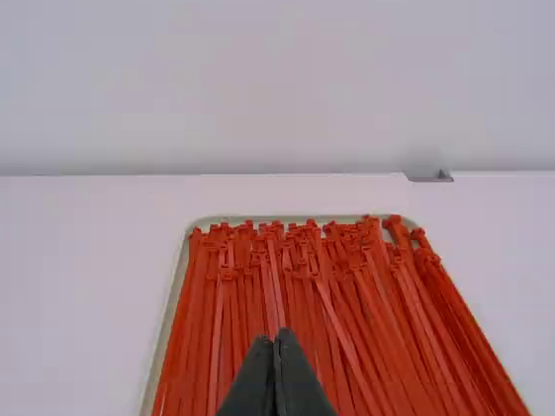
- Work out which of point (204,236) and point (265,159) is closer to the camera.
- point (204,236)
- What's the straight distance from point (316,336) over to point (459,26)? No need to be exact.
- 44 cm
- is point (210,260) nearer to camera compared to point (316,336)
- no
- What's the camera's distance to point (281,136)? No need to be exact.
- 56 cm
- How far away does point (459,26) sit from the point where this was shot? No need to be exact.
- 50 cm
